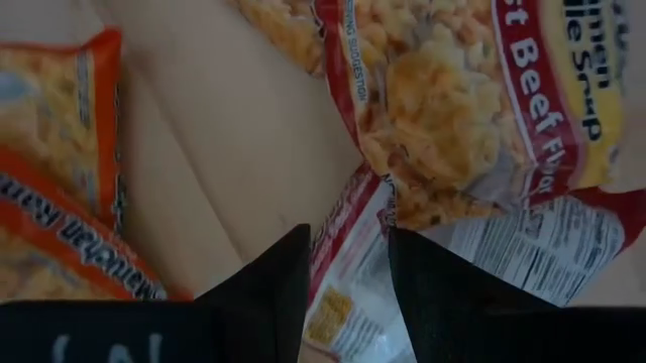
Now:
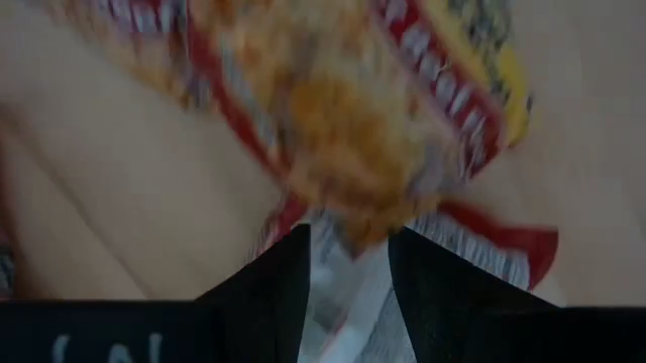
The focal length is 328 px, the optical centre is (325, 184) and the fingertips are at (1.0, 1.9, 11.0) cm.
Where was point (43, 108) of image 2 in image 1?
[174, 58]
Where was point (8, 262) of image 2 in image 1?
[123, 199]
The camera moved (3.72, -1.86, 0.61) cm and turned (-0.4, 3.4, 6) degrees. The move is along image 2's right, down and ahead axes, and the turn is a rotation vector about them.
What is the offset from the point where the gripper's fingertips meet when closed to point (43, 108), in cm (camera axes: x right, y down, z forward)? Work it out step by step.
In image 1: (174, 58)
Lens distortion: small
Corrected for the turn = (174, 58) rotated by (0.4, -3.4, -6) degrees = (136, 69)
Shift in x = 136 - 43 = 93 px
Pixels from centre = 136 - 325 = -189 px
Depth = (focal length * move right - pixels from centre * move ahead) / shift = (328 * 3.72 - (-189) * 0.61) / 93 = (1220.16 - (-115.29)) / 93 = 1335.45 / 93 = 14.4 cm
Right of the camera: about -12.6 cm
Down from the camera: about -3.4 cm
Offset = (right, down, depth) - fingertips = (-12.6, -3.4, 14.4) - (1.0, 1.9, 11.0) = (-13.6, -5.3, 3.4) cm
Between the fingers? no
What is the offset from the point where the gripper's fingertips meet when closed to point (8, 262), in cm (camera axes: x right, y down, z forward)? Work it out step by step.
In image 1: (123, 199)
Lens distortion: small
Corrected for the turn = (123, 199) rotated by (0.4, -3.4, -6) degrees = (98, 220)
Shift in x = 98 - 8 = 90 px
Pixels from centre = 98 - 325 = -227 px
Depth = (focal length * move right - pixels from centre * move ahead) / shift = (328 * 3.72 - (-227) * 0.61) / 90 = (1220.16 - (-138.47)) / 90 = 1358.63 / 90 = 15.1 cm
Right of the camera: about -14.8 cm
Down from the camera: about 3.7 cm
Offset = (right, down, depth) - fingertips = (-14.8, 3.7, 15.1) - (1.0, 1.9, 11.0) = (-15.8, 1.8, 4.1) cm
Between the fingers? no
